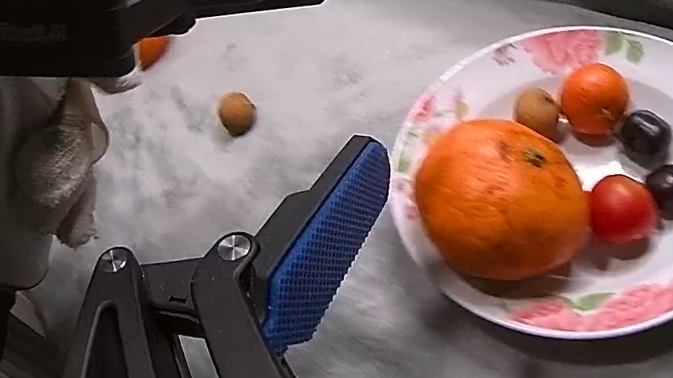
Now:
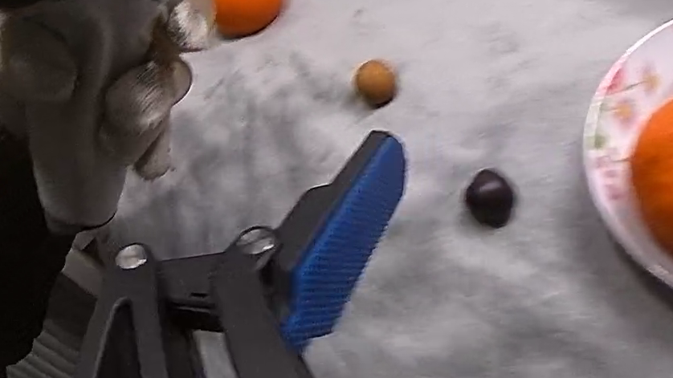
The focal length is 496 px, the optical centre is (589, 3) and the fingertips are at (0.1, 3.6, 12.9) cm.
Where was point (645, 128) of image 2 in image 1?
[428, 153]
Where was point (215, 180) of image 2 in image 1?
[109, 203]
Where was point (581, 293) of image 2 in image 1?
[392, 304]
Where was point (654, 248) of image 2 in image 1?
[443, 265]
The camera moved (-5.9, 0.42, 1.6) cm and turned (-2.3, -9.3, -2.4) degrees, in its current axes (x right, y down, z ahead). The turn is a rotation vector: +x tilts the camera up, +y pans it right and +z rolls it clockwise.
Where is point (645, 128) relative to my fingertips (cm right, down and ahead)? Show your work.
Same point in image 1: (428, 153)
Lens distortion: too large to triangulate
Depth by eye: about 18.3 cm
Right of the camera = (x - centre x) * depth / focal length = (645 - 589) * 18.3 / 496 = 2.1 cm
Down from the camera = (y - centre y) * depth / focal length = (128 - 3) * 18.3 / 496 = 4.6 cm
From the fingertips = (right, down, depth) - fingertips = (2.1, 4.6, 18.3) - (0.1, 3.6, 12.9) = (2.0, 1.0, 5.4) cm
Would closing now pinch that exact spot? no
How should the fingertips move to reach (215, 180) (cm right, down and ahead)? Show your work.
Same point in image 1: (109, 203)
Lens distortion: too large to triangulate
Depth by eye: about 22.2 cm
Right of the camera: about -22.6 cm
Down from the camera: about 10.7 cm
From the fingertips = (right, down, depth) - fingertips = (-22.6, 10.7, 22.2) - (0.1, 3.6, 12.9) = (-22.7, 7.1, 9.3) cm
Would closing now pinch that exact spot? no
